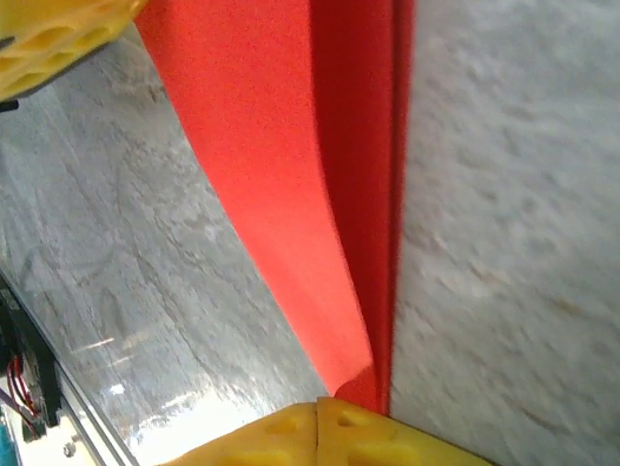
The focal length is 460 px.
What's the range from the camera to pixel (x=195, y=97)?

10.0 cm

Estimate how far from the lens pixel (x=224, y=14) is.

8.6 cm

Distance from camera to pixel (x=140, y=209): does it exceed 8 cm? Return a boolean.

true

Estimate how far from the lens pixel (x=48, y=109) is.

20.0 cm

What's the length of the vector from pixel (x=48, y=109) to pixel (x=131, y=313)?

9.9 cm

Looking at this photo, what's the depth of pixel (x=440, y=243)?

6.6 cm

